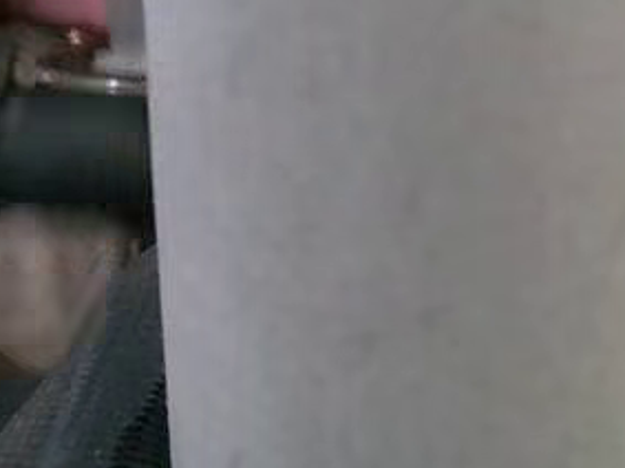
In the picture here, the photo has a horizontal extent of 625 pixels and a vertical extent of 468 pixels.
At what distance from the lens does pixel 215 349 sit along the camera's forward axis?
0.187ft

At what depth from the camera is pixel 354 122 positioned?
0.172 feet

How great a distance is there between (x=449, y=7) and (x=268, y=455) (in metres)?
0.029

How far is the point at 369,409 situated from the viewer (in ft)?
0.179

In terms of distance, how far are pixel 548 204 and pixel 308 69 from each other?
16mm

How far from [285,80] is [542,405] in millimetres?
25

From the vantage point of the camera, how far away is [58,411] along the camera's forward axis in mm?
68

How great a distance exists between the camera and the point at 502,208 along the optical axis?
0.053 m

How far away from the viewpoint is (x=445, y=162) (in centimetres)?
5.2

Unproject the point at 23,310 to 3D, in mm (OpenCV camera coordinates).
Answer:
(-279, 73, 874)

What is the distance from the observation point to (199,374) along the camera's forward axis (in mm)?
58

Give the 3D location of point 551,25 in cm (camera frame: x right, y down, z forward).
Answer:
(1.4, -1.2, 5.0)

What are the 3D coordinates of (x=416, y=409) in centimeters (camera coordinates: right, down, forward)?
(0.6, 1.0, 5.4)

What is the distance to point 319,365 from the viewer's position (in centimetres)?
5.5

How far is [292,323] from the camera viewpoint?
0.055 meters

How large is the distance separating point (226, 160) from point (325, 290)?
10mm
